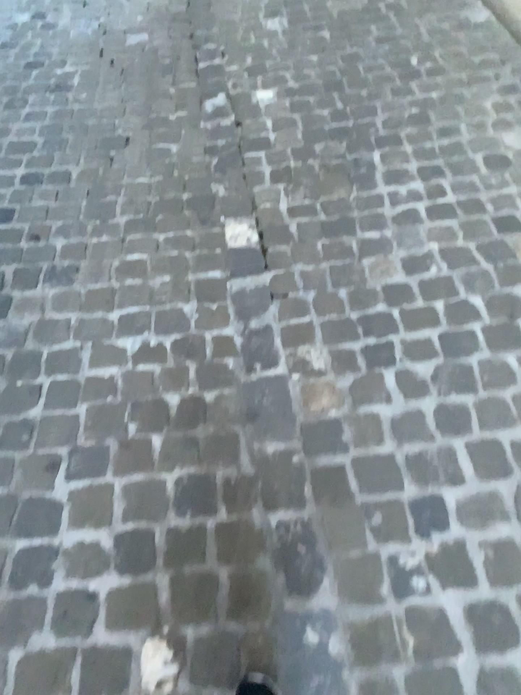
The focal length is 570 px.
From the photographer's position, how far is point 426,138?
2.08m

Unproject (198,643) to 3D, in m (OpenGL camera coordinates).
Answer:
(-0.11, -0.56, -1.06)

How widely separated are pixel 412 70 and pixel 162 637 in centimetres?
229

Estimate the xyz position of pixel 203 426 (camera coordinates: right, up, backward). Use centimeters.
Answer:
(-13, -21, -137)

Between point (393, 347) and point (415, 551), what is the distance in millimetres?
525

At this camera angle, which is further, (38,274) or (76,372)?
(38,274)

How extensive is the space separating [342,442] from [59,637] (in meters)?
0.70

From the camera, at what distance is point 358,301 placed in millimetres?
1589

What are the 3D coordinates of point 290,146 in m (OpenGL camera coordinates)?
(0.12, 0.72, -2.13)

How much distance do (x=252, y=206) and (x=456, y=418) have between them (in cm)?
99

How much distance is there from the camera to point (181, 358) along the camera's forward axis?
1.50 metres

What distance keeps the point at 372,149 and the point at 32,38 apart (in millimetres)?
1908

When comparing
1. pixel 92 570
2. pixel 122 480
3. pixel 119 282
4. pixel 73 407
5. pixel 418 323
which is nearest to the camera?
pixel 92 570

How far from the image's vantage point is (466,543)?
114cm

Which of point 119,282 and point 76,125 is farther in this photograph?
point 76,125

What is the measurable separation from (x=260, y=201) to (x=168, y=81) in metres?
0.98

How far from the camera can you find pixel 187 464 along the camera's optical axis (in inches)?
51.3

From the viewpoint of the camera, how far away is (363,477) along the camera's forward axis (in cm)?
125

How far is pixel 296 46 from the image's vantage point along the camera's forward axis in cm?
264

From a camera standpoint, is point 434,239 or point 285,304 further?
point 434,239

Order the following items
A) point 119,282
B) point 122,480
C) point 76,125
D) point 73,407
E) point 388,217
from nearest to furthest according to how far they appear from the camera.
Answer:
point 122,480 → point 73,407 → point 119,282 → point 388,217 → point 76,125

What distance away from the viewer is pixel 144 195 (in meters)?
1.99

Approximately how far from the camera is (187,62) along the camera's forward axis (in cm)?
262
